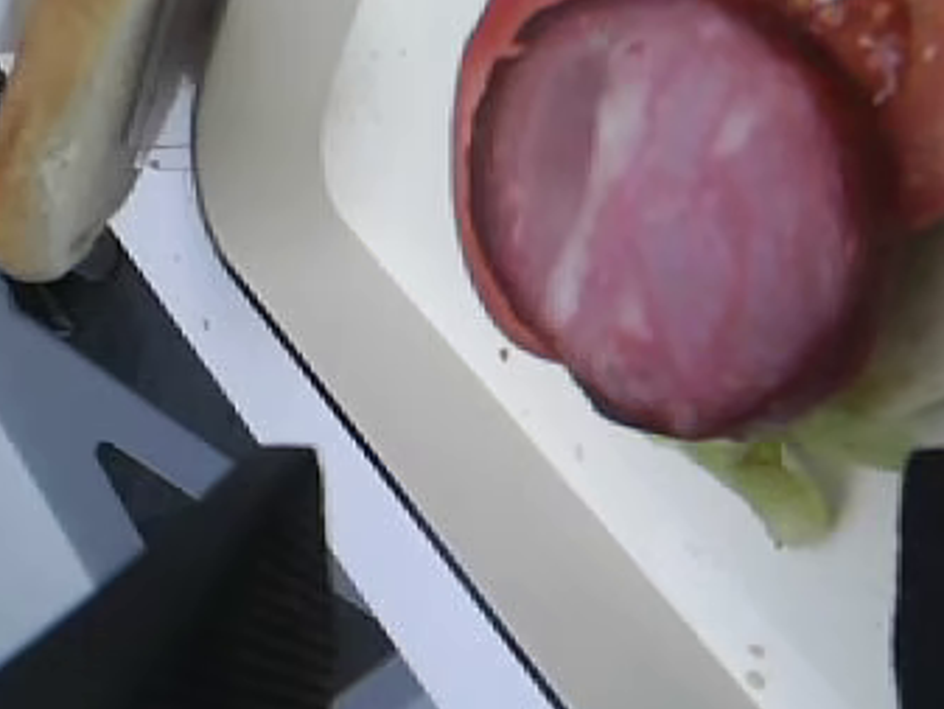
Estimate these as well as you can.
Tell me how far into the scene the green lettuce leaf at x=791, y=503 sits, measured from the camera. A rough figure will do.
194 mm
